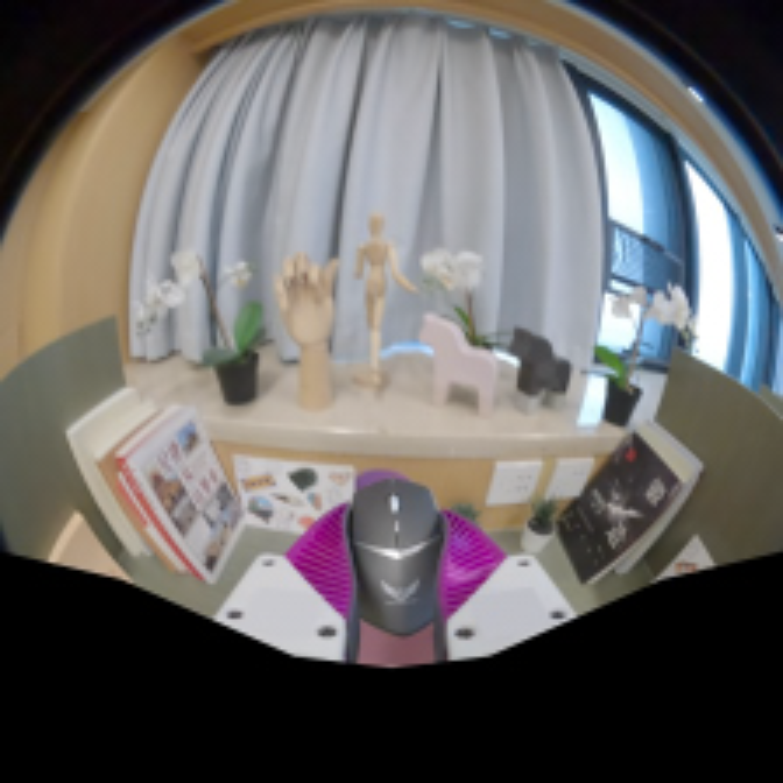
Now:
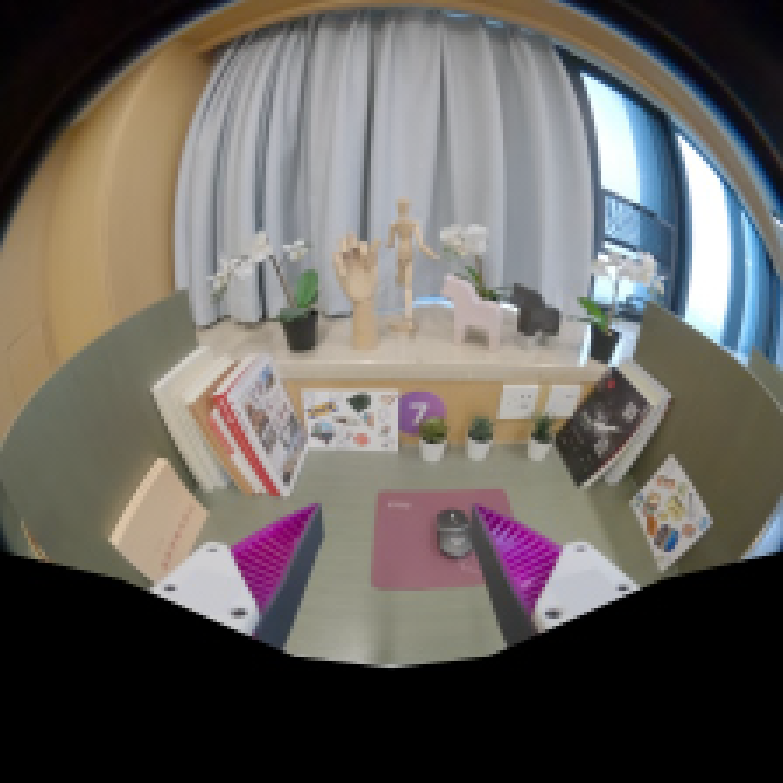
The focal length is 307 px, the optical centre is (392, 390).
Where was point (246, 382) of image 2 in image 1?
[156, 444]
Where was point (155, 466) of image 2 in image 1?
[71, 521]
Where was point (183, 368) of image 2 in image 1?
[100, 413]
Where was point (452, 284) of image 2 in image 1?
[433, 327]
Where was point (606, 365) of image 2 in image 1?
[624, 430]
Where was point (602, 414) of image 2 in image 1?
[619, 494]
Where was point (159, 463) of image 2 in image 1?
[75, 518]
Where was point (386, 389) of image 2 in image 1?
[337, 465]
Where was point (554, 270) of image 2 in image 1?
[558, 313]
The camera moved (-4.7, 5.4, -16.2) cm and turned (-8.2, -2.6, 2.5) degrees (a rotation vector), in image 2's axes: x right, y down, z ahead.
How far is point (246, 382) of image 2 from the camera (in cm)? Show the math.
Match in image 1: (156, 444)
Lens distortion: too large to triangulate
Estimated depth: about 50.4 cm
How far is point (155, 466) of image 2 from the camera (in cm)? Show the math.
Match in image 1: (71, 521)
Lens distortion: too large to triangulate
Estimated depth: about 42.0 cm
